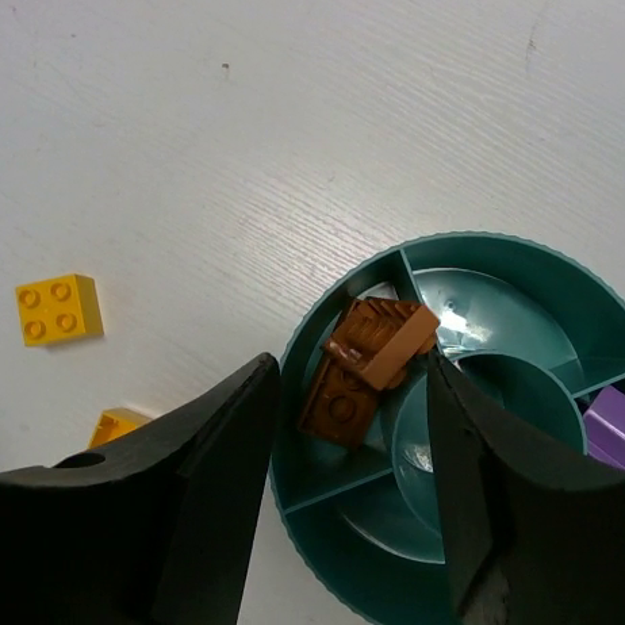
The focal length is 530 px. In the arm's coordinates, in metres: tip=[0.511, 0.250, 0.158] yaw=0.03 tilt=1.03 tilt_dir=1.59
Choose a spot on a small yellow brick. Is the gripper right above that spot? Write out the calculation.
Small yellow brick: pixel (58, 310)
Going straight down, the gripper lands at: (353, 369)
Offset right in the image ≈ -0.152 m
Offset up in the image ≈ 0.030 m
Image right, in the arm's axes = (cos(yaw), sin(yaw)) = (cos(0.03), sin(0.03)) = (1.000, 0.030)
Image up, in the arm's axes = (-sin(yaw), cos(yaw)) = (-0.030, 1.000)
Move = offset right × image right + offset up × image up = -0.152 × (1.000, 0.030) + 0.030 × (-0.030, 1.000) = (-0.153, 0.025) m
Target = tip + move = (0.511, 0.250) + (-0.153, 0.025) = (0.358, 0.275) m
Distance to move = √((-0.153)² + 0.025²) = 0.155 m
Lined up (within 0.02 m)? 0.155 ≥ 0.02, so no
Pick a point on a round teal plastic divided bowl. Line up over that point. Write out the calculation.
Round teal plastic divided bowl: pixel (533, 328)
Going straight down, the gripper lands at: (353, 369)
Offset right in the image ≈ 0.086 m
Offset up in the image ≈ 0.022 m
Image right, in the arm's axes = (cos(yaw), sin(yaw)) = (cos(0.03), sin(0.03)) = (1.000, 0.030)
Image up, in the arm's axes = (-sin(yaw), cos(yaw)) = (-0.030, 1.000)
Move = offset right × image right + offset up × image up = 0.086 × (1.000, 0.030) + 0.022 × (-0.030, 1.000) = (0.085, 0.025) m
Target = tip + move = (0.511, 0.250) + (0.085, 0.025) = (0.596, 0.275) m
Distance to move = √(0.085² + 0.025²) = 0.089 m
Lined up before the move (within 0.02 m)? 0.089 ≥ 0.02, so no
